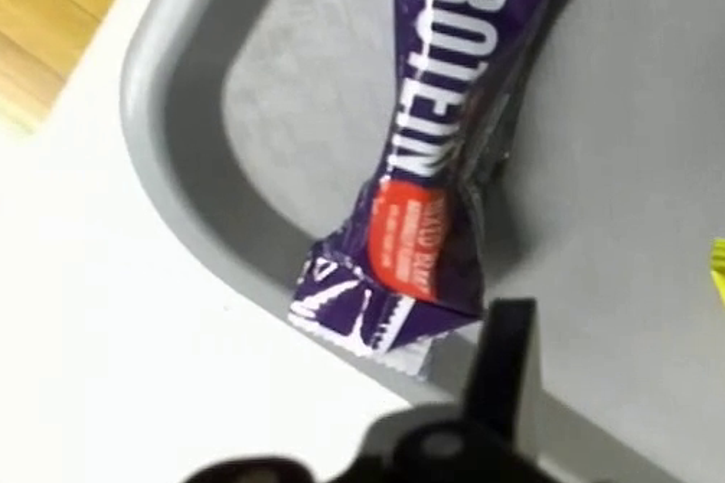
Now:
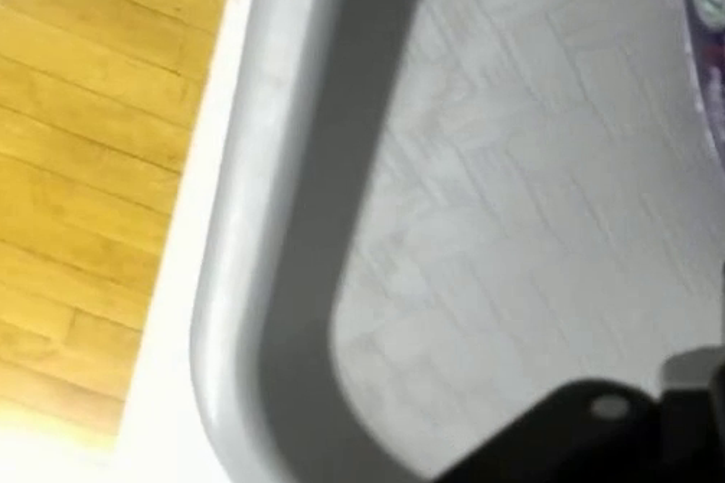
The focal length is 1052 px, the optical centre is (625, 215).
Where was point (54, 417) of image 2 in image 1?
out of view
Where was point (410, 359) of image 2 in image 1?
[274, 115]
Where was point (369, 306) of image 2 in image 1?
[256, 71]
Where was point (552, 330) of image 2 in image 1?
[375, 128]
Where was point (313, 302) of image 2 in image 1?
[217, 56]
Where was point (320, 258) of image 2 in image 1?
[229, 29]
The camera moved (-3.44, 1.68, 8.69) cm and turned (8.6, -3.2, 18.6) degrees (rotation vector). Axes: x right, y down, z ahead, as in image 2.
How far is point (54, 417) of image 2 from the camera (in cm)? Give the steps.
Same point in image 1: out of view, so can't triangulate
Depth ≈ 137.2 cm
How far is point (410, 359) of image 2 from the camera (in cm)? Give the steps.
Same point in image 1: (274, 115)
Lens distortion: small
Without the rotation = (274, 115) rotated by (-8.6, 3.2, -18.6) degrees = (348, 377)
Disparity in x = 348 - 410 = -62 px
Pixels from centre = 348 - 625 = -277 px
Depth = (focal length × move right - pixels from centre × move ahead) / disparity = (1052 × (-3.44) - (-277) × 8.69) / (-62) = (-3618.88 - (-2407.13)) / (-62) = -1211.75 / (-62) = 19.5 cm
